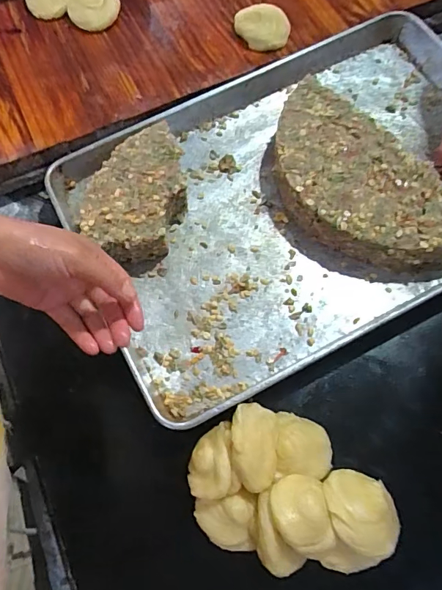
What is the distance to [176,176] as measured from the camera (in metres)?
0.579

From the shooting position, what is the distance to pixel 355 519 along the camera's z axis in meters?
0.439

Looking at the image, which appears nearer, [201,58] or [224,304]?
[224,304]

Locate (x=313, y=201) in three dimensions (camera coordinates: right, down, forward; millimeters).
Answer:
(116, -117, 566)

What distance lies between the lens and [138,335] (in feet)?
1.802

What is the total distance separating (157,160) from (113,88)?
0.577 feet

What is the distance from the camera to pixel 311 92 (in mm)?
624

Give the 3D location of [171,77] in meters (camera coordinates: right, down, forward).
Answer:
(-0.076, -0.327, 0.671)

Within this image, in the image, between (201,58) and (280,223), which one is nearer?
(280,223)

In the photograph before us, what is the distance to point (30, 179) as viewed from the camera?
642mm

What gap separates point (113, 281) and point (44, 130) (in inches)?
15.60

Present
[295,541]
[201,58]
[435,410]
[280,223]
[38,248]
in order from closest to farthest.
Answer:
[38,248] → [295,541] → [435,410] → [280,223] → [201,58]

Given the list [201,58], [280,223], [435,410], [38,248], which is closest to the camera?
[38,248]

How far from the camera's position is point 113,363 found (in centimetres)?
55.0

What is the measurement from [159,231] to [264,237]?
0.149 metres

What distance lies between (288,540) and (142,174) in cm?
45.5

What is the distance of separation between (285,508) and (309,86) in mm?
540

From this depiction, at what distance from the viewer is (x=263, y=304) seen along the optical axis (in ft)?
1.885

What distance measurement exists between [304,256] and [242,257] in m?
0.082

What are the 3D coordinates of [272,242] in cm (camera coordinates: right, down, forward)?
(6.9, -7.1, 60.6)

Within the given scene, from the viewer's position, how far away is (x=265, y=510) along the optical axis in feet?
1.467

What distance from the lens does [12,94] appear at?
0.660m

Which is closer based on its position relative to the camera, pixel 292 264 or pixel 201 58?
pixel 292 264
